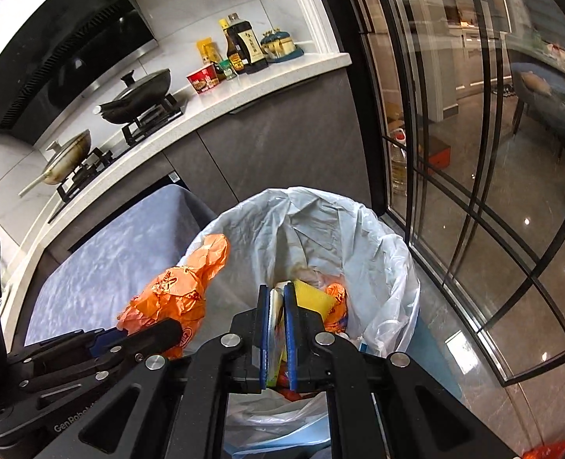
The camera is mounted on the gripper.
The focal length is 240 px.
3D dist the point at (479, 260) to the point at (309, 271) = 59 centimetres.
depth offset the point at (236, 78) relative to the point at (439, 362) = 52 centimetres.
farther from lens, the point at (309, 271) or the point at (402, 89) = The point at (402, 89).
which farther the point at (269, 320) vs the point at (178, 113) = The point at (178, 113).
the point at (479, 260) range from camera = 56 centimetres.
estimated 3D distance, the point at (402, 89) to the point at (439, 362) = 64 centimetres.
